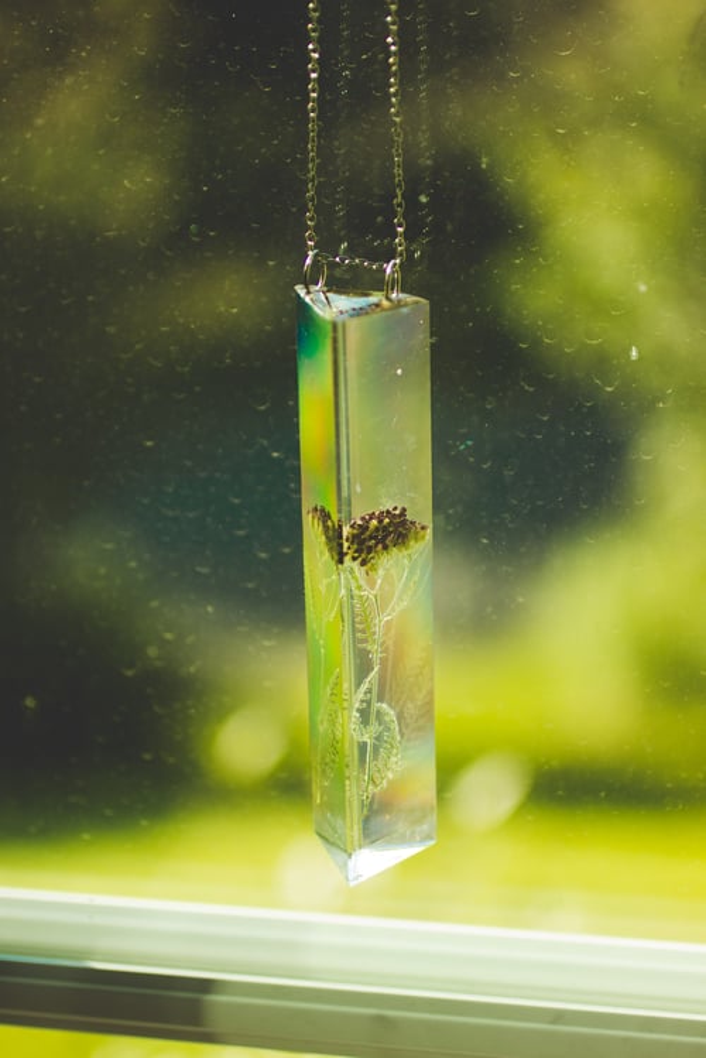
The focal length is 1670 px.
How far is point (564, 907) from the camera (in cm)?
37.1
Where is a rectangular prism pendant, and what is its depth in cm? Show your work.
Pixel: (369, 571)
Edges: (360, 295), (373, 872)
Size in the image = √((373 - 360)² + (872 - 295)²) = 577 px
Real size ≈ 10.2 cm
Depth = focal length × real size / size in the image = 1670 × 10.2 / 577 = 29.5 cm
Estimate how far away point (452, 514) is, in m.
0.352
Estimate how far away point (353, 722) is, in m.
0.300
